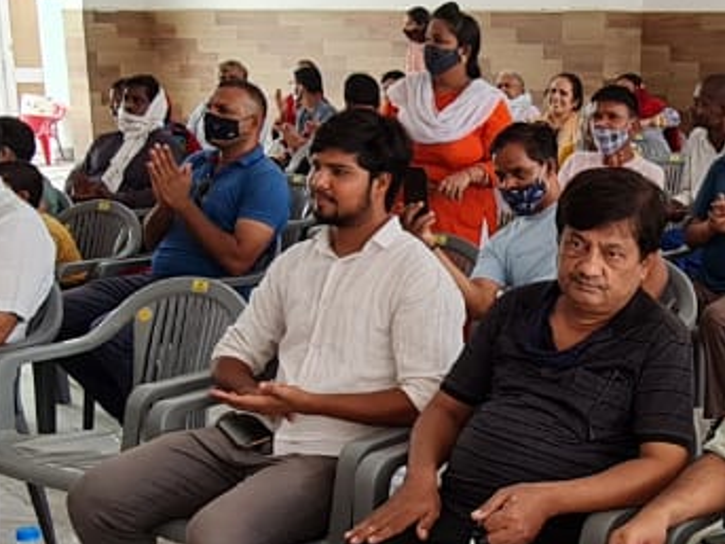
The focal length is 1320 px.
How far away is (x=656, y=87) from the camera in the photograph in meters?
10.7

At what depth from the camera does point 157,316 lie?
3.40 metres

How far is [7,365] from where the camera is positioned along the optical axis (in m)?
3.27

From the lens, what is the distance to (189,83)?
13.4m

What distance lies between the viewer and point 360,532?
235 centimetres

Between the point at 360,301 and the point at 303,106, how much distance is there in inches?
207

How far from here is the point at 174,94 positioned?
1349 cm

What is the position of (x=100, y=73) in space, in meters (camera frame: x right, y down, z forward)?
(-2.40, -1.86, 13.35)

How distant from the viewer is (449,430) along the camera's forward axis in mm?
2522

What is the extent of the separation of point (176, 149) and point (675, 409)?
14.3 ft

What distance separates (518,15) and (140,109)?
15.9ft

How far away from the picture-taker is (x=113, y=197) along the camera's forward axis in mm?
5692

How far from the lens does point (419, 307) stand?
268 cm

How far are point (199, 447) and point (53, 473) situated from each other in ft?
1.24

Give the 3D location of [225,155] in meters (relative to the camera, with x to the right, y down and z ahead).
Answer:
(-0.41, -0.36, 4.37)

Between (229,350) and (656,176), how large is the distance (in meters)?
2.51

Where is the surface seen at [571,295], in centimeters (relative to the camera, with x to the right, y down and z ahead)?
(38, 4, 236)
